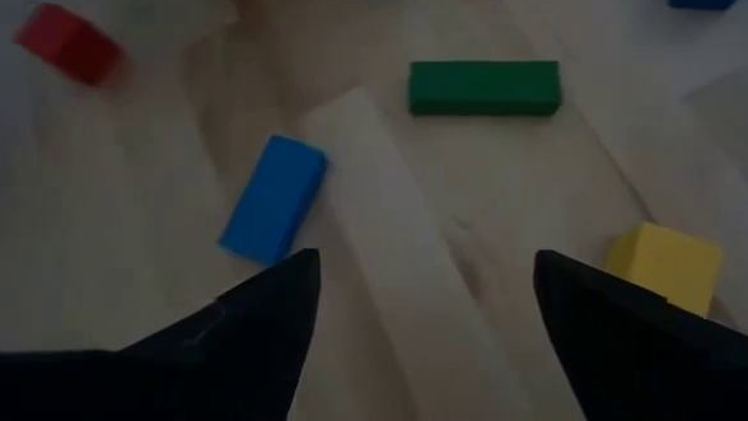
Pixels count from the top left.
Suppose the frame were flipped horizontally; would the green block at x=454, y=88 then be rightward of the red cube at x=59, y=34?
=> no
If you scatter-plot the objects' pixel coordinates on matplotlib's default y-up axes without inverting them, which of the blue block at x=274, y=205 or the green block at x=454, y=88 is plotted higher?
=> the blue block
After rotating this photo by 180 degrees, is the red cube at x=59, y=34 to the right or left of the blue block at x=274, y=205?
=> right
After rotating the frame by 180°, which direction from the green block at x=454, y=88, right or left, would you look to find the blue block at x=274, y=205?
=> right
